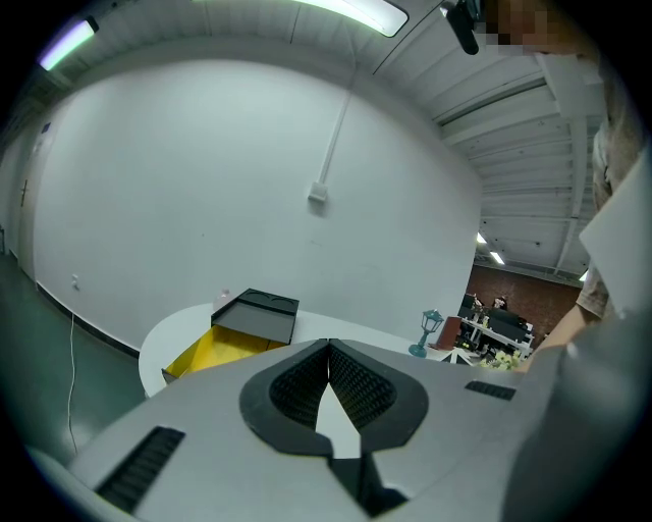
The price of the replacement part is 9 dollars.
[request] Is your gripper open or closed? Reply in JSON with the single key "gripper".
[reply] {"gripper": "closed"}
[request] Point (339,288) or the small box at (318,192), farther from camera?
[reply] That's point (339,288).
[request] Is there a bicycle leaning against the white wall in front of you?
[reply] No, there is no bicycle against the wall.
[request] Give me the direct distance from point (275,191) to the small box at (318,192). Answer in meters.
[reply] My estimate is 0.225 m.
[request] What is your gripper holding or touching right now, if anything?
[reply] My gripper isn't holding anything.
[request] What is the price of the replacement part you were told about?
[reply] 9 dollars
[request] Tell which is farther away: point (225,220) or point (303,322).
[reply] Point (225,220) is deeper.
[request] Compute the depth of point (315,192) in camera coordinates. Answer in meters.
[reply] Depth: 0.765 m.
